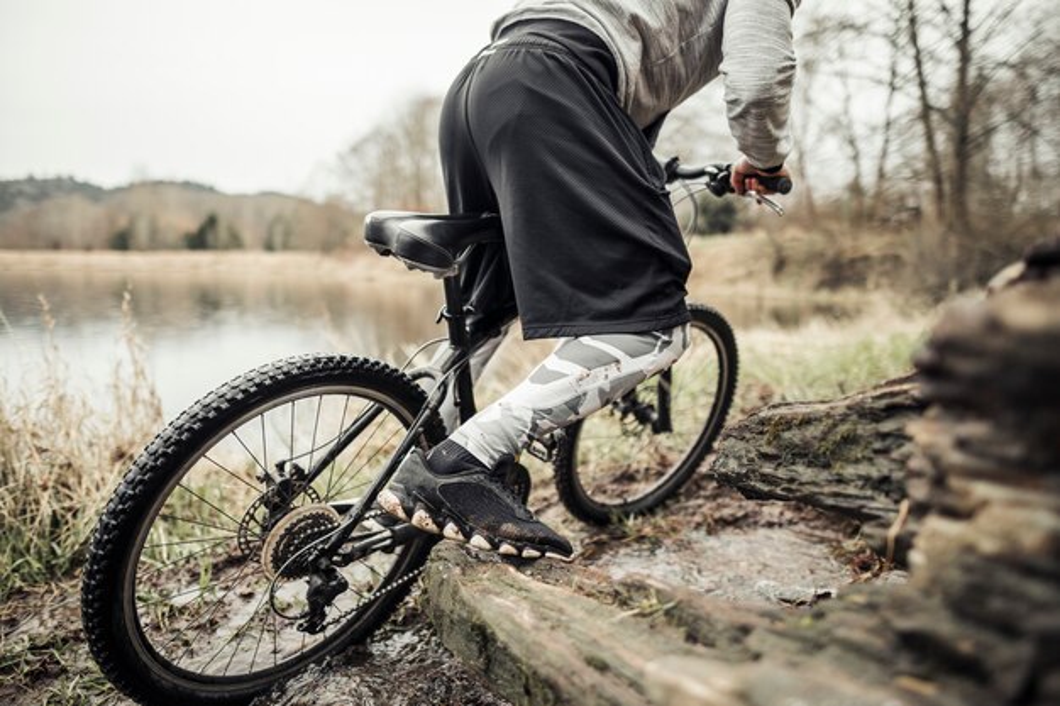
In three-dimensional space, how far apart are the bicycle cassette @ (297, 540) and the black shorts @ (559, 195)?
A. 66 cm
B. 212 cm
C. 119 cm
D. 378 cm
A
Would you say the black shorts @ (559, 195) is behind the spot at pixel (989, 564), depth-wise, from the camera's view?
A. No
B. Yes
B
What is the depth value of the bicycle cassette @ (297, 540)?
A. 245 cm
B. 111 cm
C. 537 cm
B
